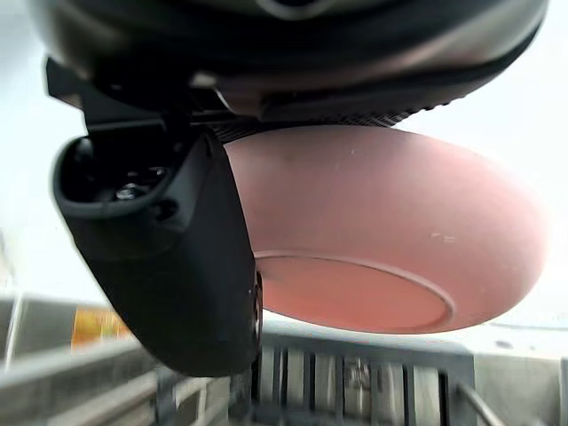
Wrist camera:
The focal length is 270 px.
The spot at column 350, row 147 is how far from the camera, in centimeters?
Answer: ~7.5 cm
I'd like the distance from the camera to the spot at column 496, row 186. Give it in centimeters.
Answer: ~7.7 cm
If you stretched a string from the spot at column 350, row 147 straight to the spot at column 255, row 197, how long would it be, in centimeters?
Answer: ~3.1 cm
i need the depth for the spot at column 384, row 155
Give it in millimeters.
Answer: ~75 mm
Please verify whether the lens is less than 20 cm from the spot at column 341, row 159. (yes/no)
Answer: yes
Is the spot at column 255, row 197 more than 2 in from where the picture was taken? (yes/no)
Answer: yes
